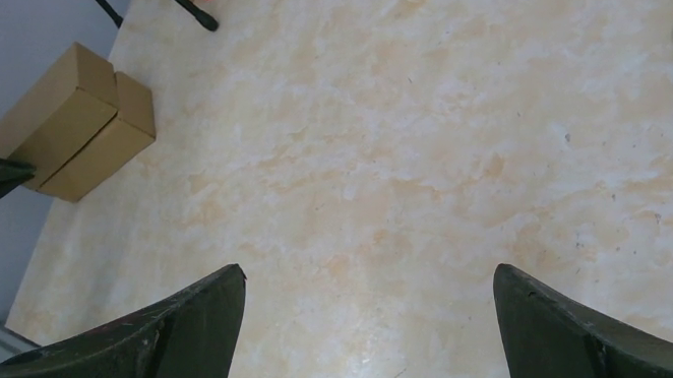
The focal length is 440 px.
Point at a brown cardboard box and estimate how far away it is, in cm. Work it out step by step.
Location: (127, 134)
Opposite edges: (72, 200), (147, 88)
Span in pixels = √((147 - 72)² + (200 - 88)²) = 135 px
Actual span ≈ 19.2 cm
Depth = focal length × actual span / span in pixels = 440 × 19.2 / 135 = 62.6 cm
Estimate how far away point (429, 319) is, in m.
0.340
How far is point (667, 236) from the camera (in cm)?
28.2
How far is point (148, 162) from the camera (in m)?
0.579
